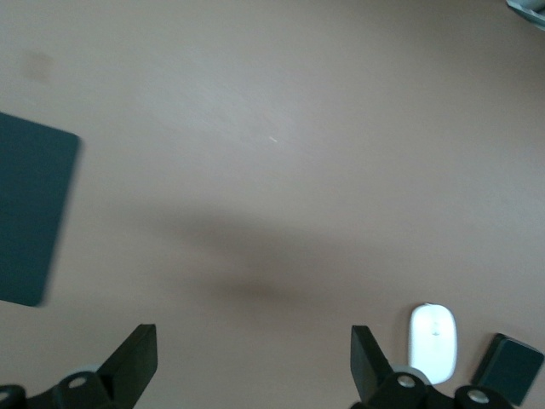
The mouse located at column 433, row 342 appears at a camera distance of 16.5 in.
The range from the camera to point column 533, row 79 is 15.9 in.
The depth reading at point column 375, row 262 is 16.5 in.
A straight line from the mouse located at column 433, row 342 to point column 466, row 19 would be 15.6 in long.
